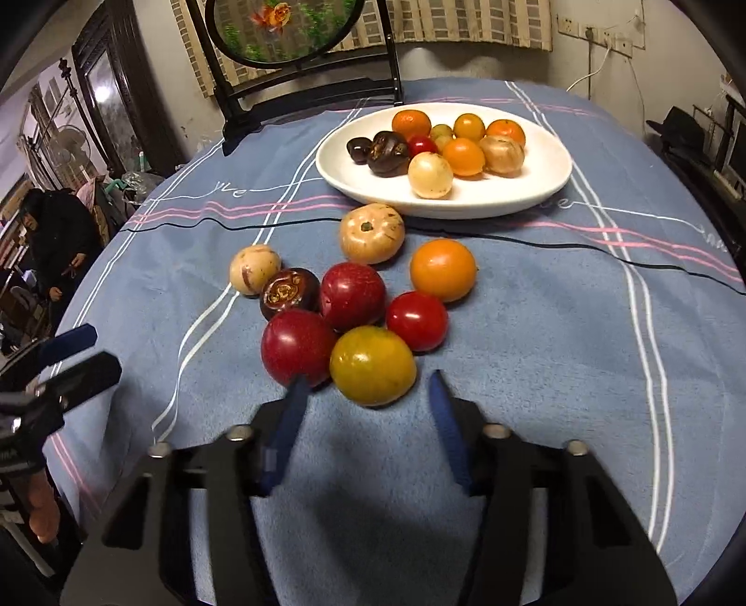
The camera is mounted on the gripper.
distance from camera to the fruit near (371,365)? Measure in mm. Roughly is fine. Tell me briefly.
122 millimeters or so.
width of the fruit near (371,365)? Measure in mm. Roughly is fine. Tell me briefly.
Best guess: 37 millimeters.
